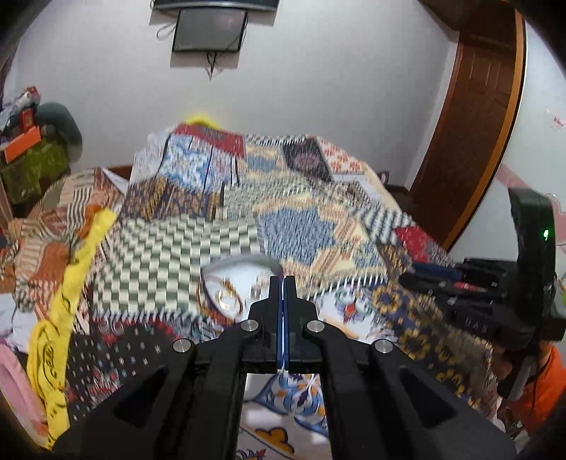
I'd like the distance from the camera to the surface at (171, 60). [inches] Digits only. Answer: 34.0
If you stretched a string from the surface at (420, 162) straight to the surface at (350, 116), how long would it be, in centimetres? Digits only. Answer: 100.0
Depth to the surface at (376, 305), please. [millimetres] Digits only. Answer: 236
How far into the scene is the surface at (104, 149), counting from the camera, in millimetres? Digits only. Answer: 1032
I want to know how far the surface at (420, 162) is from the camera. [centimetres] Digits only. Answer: 185.9
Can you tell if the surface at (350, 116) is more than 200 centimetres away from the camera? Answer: No
